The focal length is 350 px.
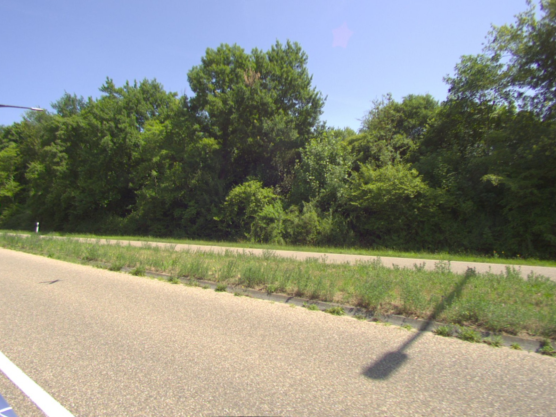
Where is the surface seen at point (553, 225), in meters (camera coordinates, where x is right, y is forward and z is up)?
(11.56, 15.55, -0.68)

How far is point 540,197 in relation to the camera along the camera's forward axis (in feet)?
53.4

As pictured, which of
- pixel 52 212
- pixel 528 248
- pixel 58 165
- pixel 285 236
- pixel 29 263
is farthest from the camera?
pixel 52 212

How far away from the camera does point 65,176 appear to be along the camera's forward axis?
118 feet

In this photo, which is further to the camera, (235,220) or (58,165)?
(58,165)

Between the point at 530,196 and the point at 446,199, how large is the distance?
336cm

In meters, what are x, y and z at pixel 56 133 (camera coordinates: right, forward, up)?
(-27.48, 41.00, 9.03)

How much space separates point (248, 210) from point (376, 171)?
952cm

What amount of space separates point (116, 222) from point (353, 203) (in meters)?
23.0

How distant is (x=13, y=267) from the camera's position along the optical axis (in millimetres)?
9853

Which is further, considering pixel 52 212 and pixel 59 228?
pixel 52 212

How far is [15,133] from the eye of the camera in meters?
52.4

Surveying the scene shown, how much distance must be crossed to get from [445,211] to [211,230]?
1590cm

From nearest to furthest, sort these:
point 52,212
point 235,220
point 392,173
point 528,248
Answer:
point 528,248 < point 392,173 < point 235,220 < point 52,212

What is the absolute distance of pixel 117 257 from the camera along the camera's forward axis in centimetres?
1064

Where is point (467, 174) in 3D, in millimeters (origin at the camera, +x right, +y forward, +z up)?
(9841, 18940, 1702)

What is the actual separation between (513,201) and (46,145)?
4722 centimetres

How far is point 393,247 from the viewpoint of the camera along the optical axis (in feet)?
61.3

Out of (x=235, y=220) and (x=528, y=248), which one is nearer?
(x=528, y=248)

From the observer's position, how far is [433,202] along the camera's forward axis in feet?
60.0

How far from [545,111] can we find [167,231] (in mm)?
25525

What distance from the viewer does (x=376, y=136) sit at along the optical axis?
24542 mm

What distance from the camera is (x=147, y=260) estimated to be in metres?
9.47
